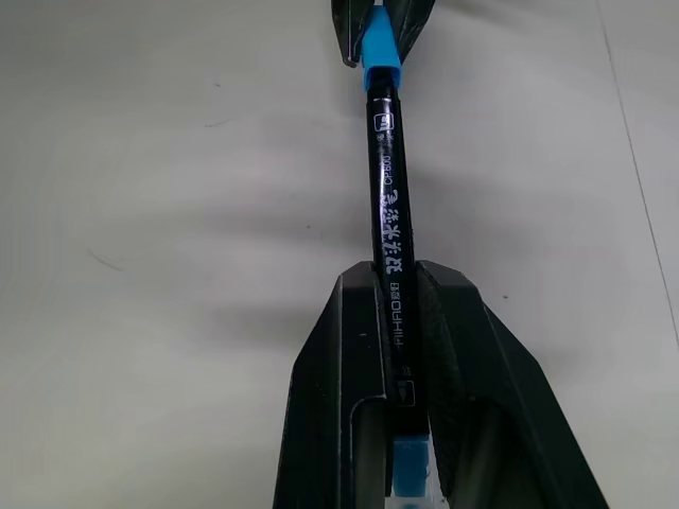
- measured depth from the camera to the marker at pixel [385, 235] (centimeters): 9
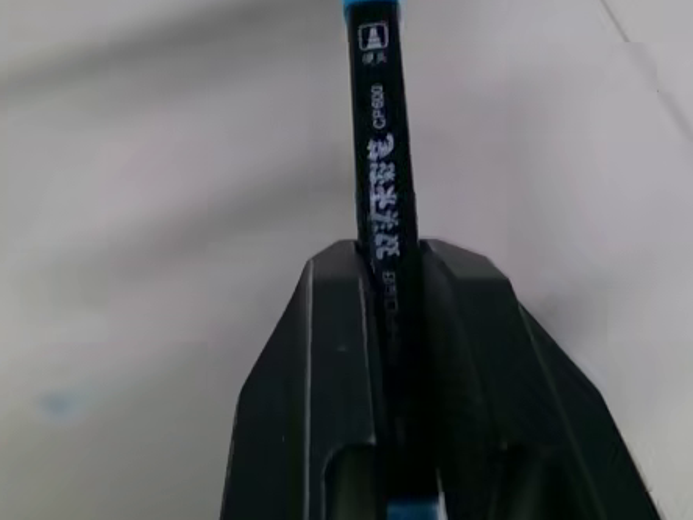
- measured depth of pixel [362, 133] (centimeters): 10
